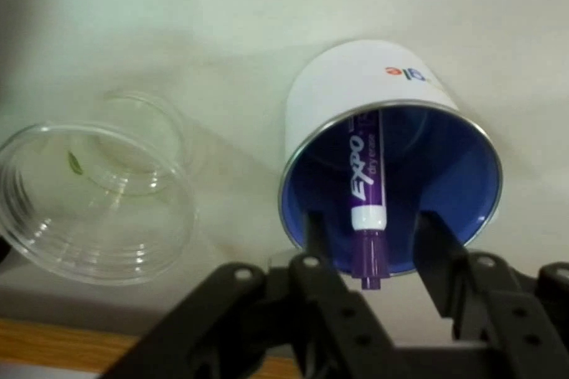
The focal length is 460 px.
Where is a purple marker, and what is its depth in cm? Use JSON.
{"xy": [366, 182], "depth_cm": 23.0}
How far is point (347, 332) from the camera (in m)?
0.09
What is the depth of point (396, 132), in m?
0.27
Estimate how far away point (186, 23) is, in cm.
23.6
